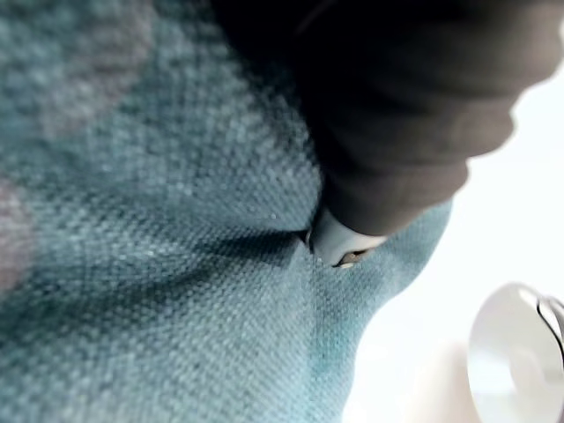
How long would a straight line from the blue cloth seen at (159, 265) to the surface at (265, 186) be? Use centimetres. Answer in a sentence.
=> The estimated distance from the surface at (265, 186) to the blue cloth seen at (159, 265) is 3.5 cm.
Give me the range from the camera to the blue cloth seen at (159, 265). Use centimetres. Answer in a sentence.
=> Measured from the camera, the blue cloth seen at (159, 265) is 7.0 cm away.
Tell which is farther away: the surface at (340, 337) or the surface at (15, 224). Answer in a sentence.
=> Of the surface at (340, 337) and the surface at (15, 224), the camera is farther from the surface at (340, 337).
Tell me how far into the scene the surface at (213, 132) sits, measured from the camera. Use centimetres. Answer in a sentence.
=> The distance between the camera and the surface at (213, 132) comes out to 6.2 cm.
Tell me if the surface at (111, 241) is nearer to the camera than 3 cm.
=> no
